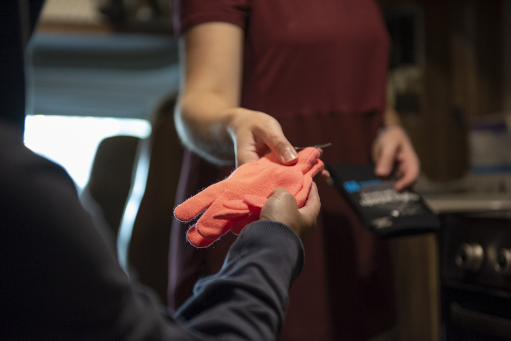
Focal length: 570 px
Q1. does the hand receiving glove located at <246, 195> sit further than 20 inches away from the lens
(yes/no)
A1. yes

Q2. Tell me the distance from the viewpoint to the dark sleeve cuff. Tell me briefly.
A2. About 25.9 inches.

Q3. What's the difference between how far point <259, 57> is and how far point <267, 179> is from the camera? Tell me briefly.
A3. By about 5.9 inches.

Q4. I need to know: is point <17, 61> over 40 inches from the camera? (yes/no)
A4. no

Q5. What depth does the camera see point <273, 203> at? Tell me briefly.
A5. Approximately 26.6 inches.

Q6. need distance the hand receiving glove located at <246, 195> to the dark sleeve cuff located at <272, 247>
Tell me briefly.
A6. Just about 2.9 inches.

